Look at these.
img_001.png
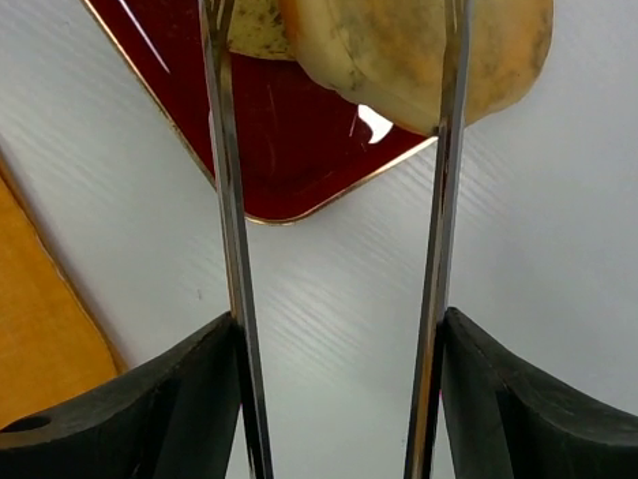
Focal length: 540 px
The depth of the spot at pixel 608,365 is 30.9 cm.
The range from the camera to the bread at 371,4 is 16.8 cm.
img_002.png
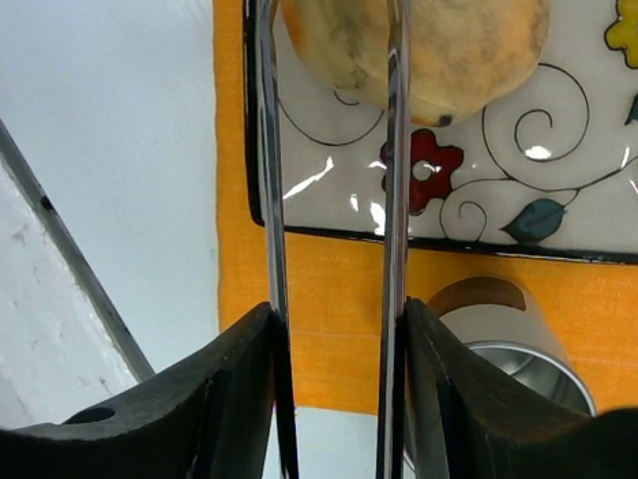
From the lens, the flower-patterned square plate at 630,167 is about 22.8 cm away.
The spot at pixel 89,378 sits 34.8 cm from the camera.
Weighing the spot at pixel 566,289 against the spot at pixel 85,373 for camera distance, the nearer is the spot at pixel 566,289.
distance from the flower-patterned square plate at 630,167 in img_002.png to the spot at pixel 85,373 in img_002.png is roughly 32.9 cm
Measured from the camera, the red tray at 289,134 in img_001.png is 25.0 cm away.
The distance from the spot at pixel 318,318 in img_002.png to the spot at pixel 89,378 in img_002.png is 15.9 cm.
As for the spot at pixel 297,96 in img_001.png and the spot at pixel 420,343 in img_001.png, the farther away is the spot at pixel 420,343 in img_001.png.
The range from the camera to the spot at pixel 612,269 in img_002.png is 24.9 cm.
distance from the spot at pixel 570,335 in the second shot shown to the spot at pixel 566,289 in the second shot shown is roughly 2.6 cm
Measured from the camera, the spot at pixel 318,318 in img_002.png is 29.5 cm away.
